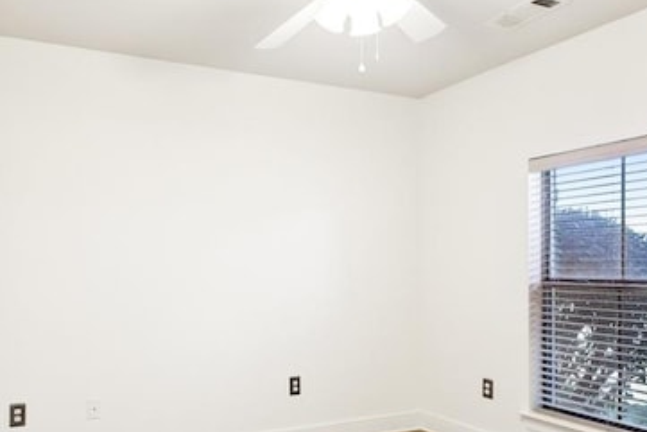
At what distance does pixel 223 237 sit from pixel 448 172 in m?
1.69

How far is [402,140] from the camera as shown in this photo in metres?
4.40

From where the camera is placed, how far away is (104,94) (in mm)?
3211

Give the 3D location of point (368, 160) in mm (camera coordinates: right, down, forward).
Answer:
(298, -387, 4222)

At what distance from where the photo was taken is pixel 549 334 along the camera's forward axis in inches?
140

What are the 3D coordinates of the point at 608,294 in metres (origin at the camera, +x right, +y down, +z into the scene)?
(1.51, 0.44, 3.26)

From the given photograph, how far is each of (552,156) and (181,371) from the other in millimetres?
2527

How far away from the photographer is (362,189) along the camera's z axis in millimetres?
4176

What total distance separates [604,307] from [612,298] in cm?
6

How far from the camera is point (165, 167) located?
11.1ft

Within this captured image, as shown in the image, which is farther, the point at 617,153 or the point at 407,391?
the point at 407,391

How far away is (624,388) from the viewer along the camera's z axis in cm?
312

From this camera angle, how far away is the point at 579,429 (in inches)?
126

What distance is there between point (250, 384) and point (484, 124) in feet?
7.49

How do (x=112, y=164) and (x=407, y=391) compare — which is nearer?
(x=112, y=164)

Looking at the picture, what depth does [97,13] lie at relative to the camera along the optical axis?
109 inches

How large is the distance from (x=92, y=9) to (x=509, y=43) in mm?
2281

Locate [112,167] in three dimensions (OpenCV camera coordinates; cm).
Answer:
(-124, -28, 319)

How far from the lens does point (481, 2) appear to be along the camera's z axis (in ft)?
9.58

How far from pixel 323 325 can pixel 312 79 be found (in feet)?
5.49
